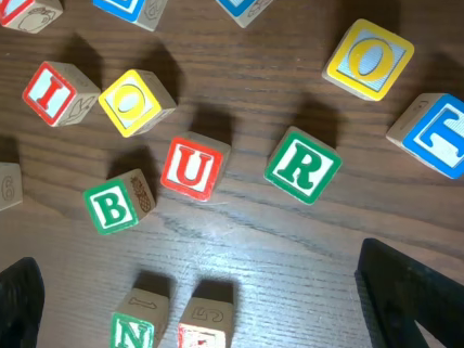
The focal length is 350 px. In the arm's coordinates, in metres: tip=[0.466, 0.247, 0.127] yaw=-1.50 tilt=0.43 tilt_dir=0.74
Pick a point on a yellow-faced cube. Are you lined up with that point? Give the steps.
Yellow-faced cube: at (372, 55)
Going straight down, the gripper lands at: (247, 187)
Gap right in the image ≈ 0.061 m
Gap up in the image ≈ 0.073 m
Image right, in the arm's axes = (cos(yaw), sin(yaw)) = (cos(-1.50), sin(-1.50)) = (0.071, -0.997)
Image up, in the arm's axes = (-sin(yaw), cos(yaw)) = (0.997, 0.071)
Move = gap right × image right + gap up × image up = 0.061 × (0.071, -0.997) + 0.073 × (0.997, 0.071) = (0.077, -0.056) m
Goal = tip + move = (0.466, 0.247) + (0.077, -0.056) = (0.543, 0.191) m
Length of the move = √(0.077² + (-0.056)²) = 0.095 m
Lined up (within 0.02 m)? 0.095 ≥ 0.02, so no
